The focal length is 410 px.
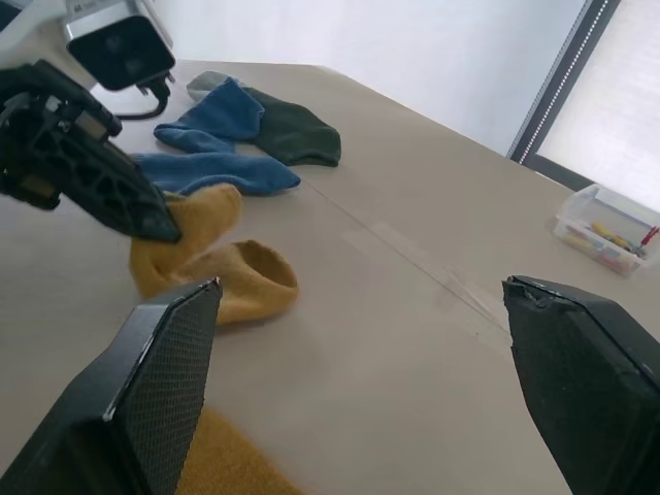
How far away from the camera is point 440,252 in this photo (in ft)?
1.250

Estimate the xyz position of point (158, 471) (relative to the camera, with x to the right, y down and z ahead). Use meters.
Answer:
(-0.027, 0.036, 0.065)

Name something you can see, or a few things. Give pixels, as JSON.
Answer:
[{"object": "held sock", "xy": [211, 274]}]

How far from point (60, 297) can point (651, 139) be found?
0.872m

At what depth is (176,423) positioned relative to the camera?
0.238ft

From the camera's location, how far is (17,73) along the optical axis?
0.630ft

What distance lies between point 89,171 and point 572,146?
0.837m

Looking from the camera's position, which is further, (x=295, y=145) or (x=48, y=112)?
(x=295, y=145)

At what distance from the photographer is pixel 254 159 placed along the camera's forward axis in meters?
0.390

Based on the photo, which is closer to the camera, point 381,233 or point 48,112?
point 48,112

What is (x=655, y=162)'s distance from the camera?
689mm

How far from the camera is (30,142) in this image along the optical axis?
190 millimetres

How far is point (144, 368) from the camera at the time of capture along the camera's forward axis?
6.3 cm

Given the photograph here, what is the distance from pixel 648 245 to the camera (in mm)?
463

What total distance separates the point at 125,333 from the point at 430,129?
71.5cm

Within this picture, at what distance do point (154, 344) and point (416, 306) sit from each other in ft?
0.864

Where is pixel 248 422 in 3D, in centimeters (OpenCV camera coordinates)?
(-3.8, 8.8, 20.2)
